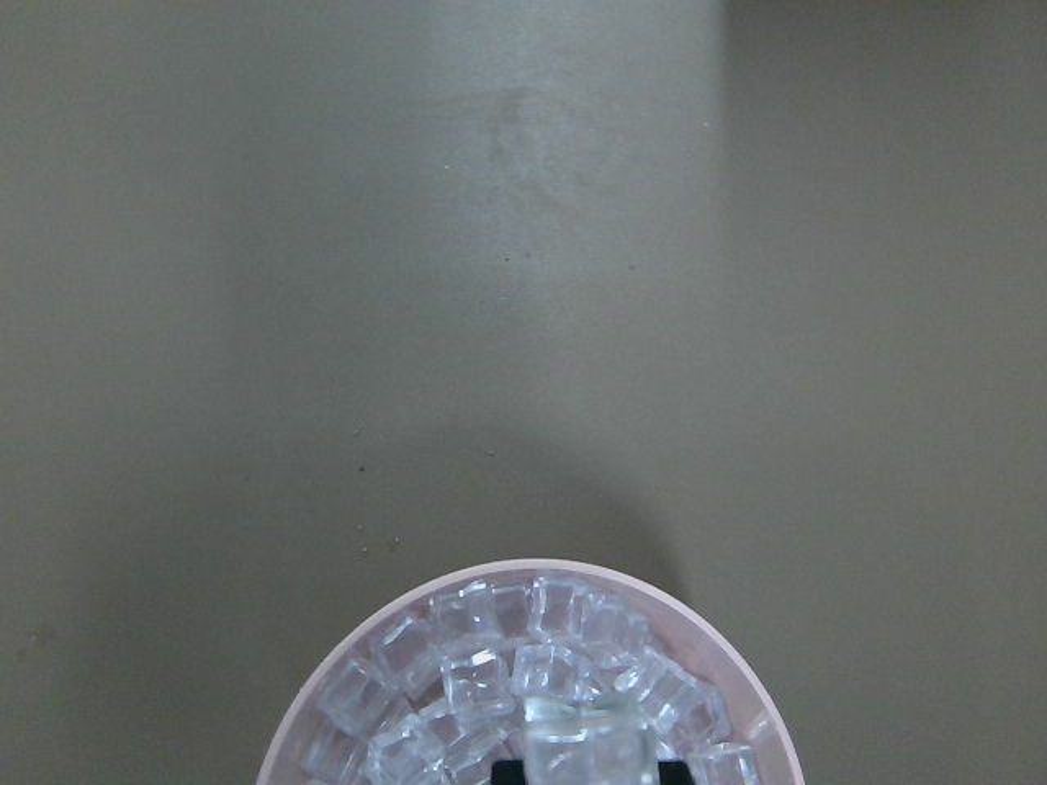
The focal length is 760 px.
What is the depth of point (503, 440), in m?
0.38
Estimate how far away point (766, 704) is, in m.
0.28
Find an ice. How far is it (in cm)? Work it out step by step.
Pixel: (357, 695)
Endpoints: (335, 724), (380, 672)
Size in the image = √((380 - 335)² + (724 - 672)²) = 69 px
Physical size ≈ 2.5 cm
Distance = focal length × physical size / size in the image = 760 × 2.5 / 69 = 27.5 cm
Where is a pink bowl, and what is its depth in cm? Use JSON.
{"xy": [696, 645], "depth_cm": 29.1}
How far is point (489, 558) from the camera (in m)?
0.37
